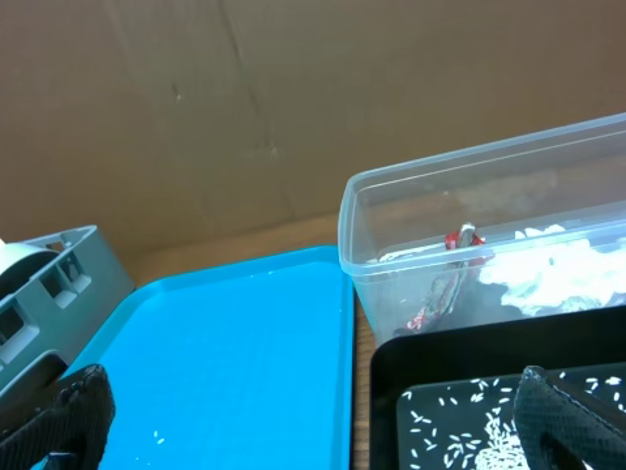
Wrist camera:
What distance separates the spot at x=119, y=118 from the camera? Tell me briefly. 60.4 cm, roughly.
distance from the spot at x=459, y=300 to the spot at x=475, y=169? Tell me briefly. It's about 17.1 cm.
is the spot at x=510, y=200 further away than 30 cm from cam Yep.
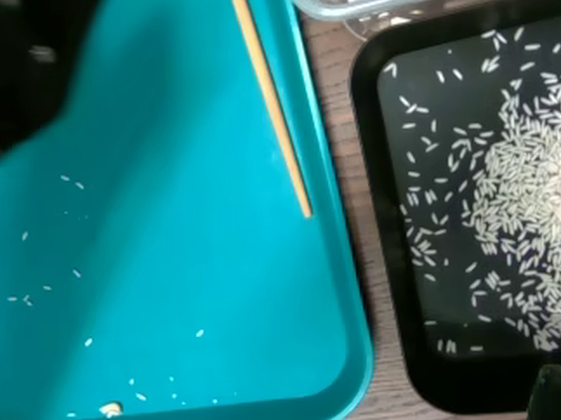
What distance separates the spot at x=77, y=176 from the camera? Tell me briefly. 34.0 cm, roughly.
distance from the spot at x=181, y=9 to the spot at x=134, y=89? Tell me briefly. It's about 5.3 cm.
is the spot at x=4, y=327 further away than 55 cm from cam Nope.
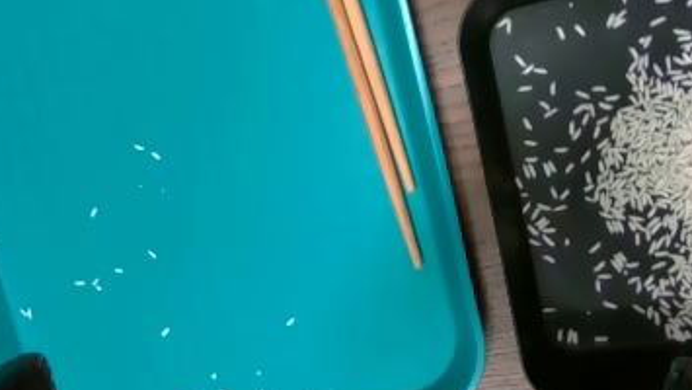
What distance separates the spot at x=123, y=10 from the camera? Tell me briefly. 33.4 cm, roughly.
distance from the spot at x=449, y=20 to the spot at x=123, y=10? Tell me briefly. It's about 17.4 cm.
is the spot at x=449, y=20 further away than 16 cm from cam Yep.
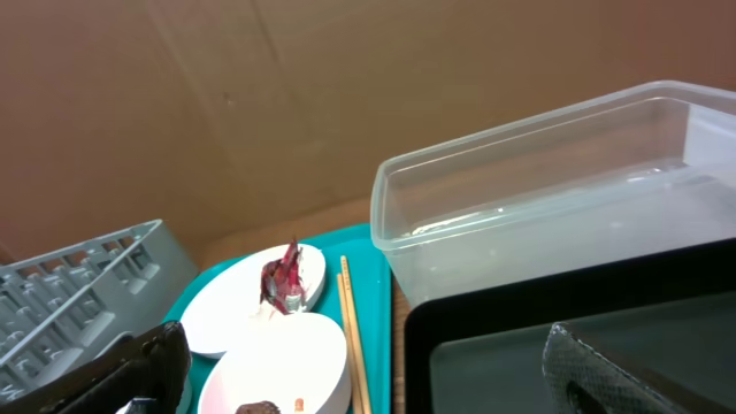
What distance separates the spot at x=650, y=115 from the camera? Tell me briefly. 39.8 cm, roughly.
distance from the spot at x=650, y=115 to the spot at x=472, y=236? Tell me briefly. It's about 27.9 cm.
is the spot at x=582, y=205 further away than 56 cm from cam Nope.
